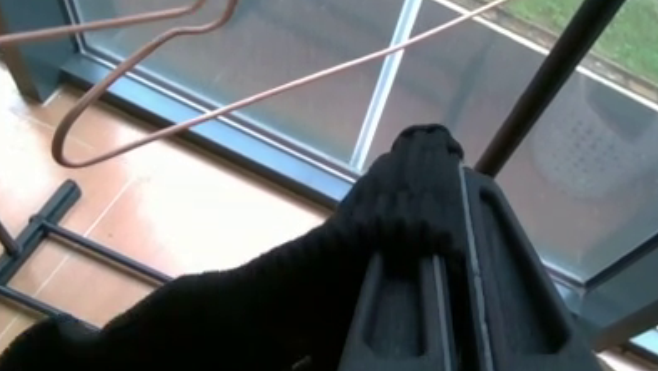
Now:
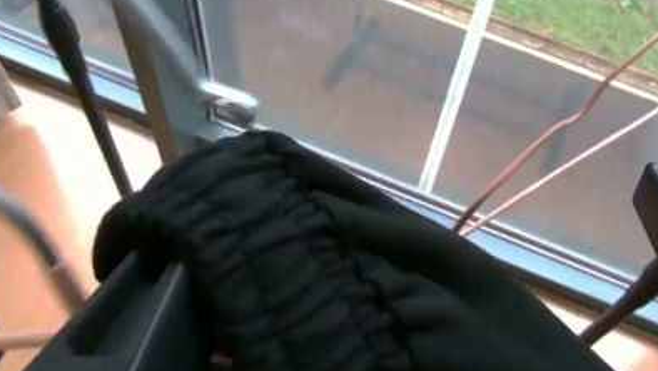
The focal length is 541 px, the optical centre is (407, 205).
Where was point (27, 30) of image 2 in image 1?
out of view
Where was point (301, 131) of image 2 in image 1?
[186, 75]
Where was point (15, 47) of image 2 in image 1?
out of view
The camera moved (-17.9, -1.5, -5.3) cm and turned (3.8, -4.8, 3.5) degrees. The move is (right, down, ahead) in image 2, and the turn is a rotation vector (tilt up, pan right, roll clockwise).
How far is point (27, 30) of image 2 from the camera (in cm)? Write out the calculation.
Same point in image 1: out of view, so can't triangulate
Estimated depth: about 133.8 cm
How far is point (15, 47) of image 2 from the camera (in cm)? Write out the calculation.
Same point in image 1: out of view, so can't triangulate
Estimated depth: about 136.8 cm
